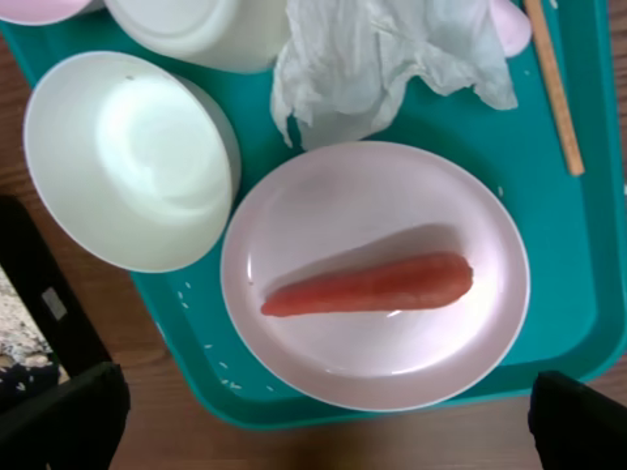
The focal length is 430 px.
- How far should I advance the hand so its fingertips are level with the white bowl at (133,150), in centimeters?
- Roughly 19 centimeters
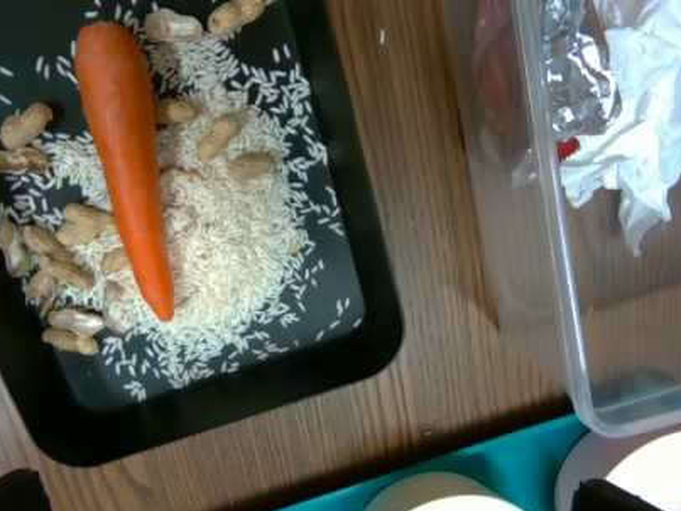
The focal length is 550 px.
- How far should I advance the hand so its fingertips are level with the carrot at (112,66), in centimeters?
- Roughly 18 centimeters
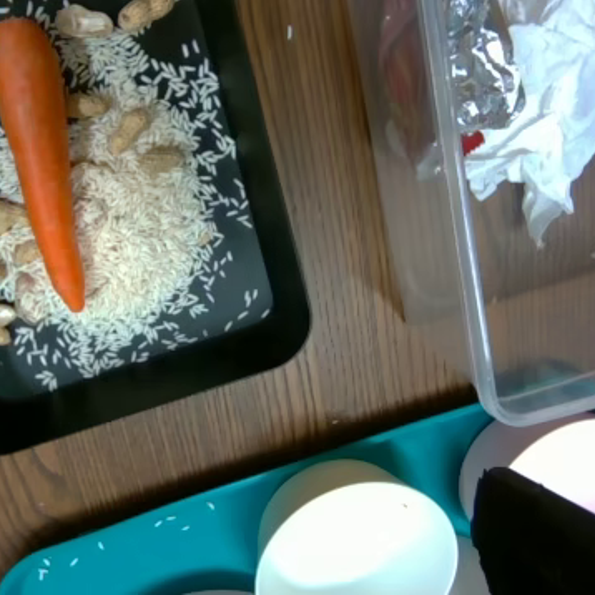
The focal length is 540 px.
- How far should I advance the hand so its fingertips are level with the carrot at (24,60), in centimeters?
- Roughly 18 centimeters
